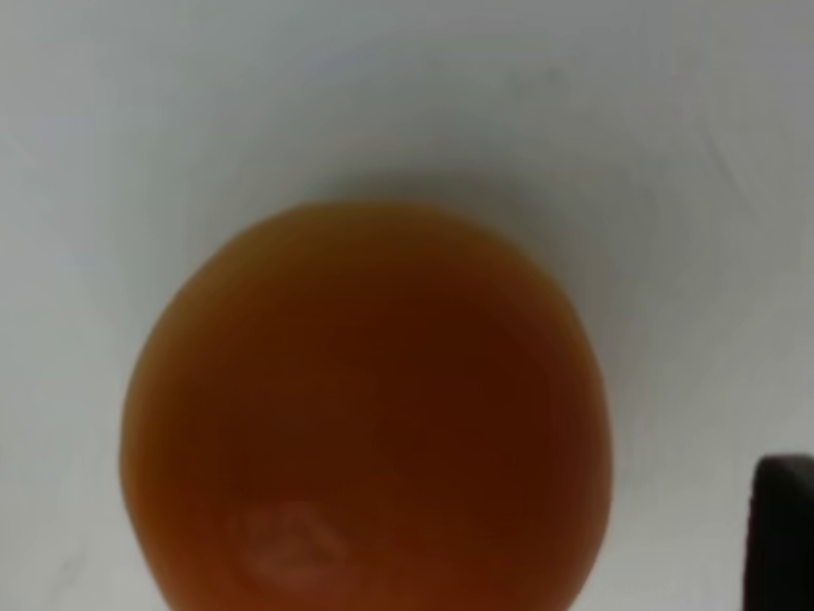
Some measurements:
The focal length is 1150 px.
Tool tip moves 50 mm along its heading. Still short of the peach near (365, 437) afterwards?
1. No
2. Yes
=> 1
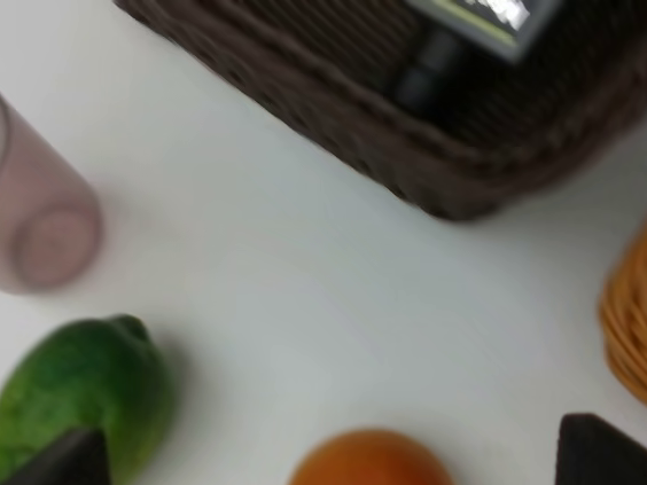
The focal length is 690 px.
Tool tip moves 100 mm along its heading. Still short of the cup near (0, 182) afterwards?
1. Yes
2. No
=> 1
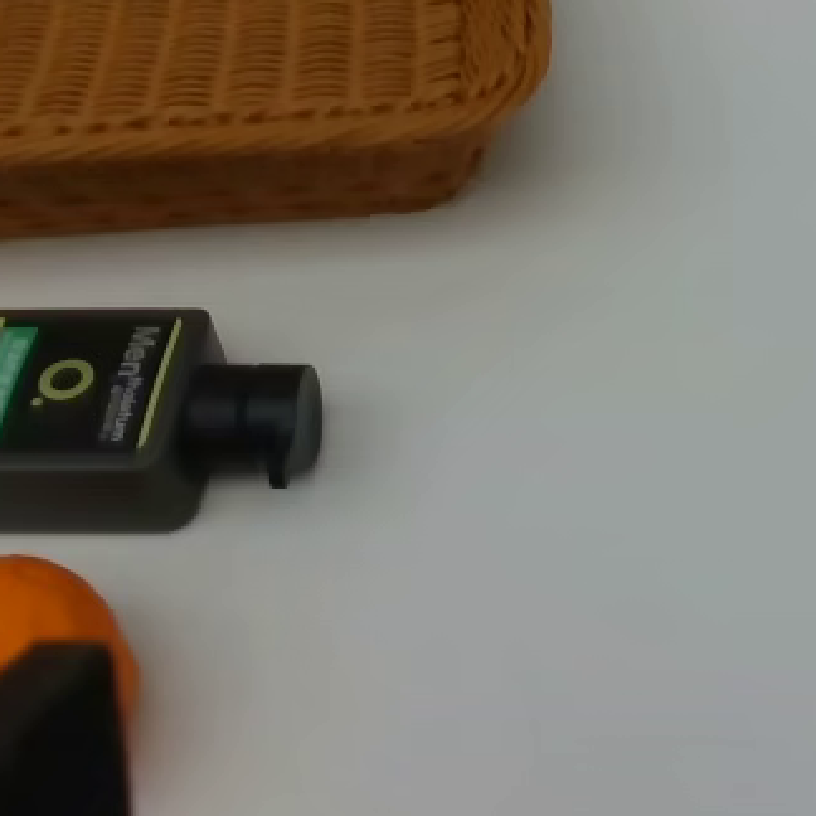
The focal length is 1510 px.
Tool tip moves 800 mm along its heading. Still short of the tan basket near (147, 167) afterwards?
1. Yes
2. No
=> 2
